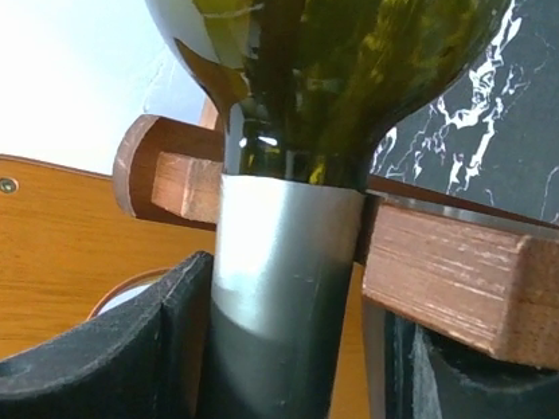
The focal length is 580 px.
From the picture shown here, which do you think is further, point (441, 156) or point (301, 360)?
point (441, 156)

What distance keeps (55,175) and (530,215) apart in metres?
0.28

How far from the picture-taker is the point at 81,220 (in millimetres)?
208

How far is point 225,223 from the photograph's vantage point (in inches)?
4.35

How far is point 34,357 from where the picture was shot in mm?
86

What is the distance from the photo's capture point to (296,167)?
10.4cm

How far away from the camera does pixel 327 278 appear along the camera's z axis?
0.347 feet

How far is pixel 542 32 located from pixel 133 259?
0.995ft

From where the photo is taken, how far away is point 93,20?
1.792 feet

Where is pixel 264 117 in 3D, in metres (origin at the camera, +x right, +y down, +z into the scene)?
(-0.003, -0.016, 0.104)

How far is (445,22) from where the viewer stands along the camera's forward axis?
0.312 feet

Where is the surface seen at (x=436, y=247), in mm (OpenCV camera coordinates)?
(21, 5, 78)

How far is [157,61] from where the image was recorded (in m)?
0.58

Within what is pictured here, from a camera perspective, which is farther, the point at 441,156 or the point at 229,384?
the point at 441,156

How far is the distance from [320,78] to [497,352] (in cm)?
5.3

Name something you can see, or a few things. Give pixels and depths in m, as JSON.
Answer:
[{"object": "rail", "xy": [556, 282], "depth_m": 0.066}]

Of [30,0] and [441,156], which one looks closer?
[441,156]

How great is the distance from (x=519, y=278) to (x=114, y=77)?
1.824 feet
